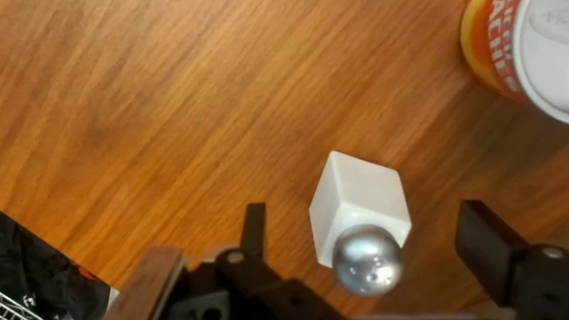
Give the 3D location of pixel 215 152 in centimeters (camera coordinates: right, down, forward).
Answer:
(-3.4, -0.4, 21.5)

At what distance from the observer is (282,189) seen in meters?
0.217

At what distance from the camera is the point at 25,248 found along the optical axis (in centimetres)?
107.9

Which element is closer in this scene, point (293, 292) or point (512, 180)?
point (293, 292)

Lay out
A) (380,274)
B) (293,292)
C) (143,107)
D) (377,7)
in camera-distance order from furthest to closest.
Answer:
(143,107) > (377,7) > (380,274) > (293,292)

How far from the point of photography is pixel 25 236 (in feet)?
3.502

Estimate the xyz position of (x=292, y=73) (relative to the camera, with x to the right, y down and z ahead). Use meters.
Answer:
(0.004, -0.040, 0.200)

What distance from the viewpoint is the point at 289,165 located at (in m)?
0.213

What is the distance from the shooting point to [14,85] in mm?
214

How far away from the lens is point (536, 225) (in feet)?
0.697

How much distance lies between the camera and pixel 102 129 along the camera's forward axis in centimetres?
21.7

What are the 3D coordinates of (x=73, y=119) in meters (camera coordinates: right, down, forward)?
(-0.105, -0.020, 0.216)

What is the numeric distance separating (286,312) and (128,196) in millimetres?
162

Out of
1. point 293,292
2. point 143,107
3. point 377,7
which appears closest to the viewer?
point 293,292

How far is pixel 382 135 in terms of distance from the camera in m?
0.205

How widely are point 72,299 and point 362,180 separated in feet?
3.606

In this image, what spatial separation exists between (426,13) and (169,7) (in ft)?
0.372

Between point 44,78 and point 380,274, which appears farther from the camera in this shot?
point 44,78

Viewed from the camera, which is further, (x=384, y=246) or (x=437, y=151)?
(x=437, y=151)

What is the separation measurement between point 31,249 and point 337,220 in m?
1.146

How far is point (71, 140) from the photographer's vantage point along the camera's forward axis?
0.722 feet

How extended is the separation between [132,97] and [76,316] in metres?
1.054

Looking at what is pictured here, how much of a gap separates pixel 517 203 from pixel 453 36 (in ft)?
0.291
